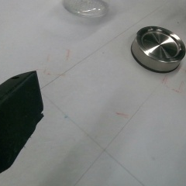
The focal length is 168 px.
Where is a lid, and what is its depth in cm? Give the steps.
Pixel: (159, 48)
Edge pixels: (135, 38), (181, 61)
Size in pixels = sqrt((181 - 135)**2 + (61 - 38)**2) = 51 px
Actual size ~ 6.6 cm
Depth = focal length * actual size / size in pixels = 168 * 6.6 / 51 = 21.7 cm
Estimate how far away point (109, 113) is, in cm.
17.5
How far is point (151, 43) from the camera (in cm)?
22.1
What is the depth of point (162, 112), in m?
0.19
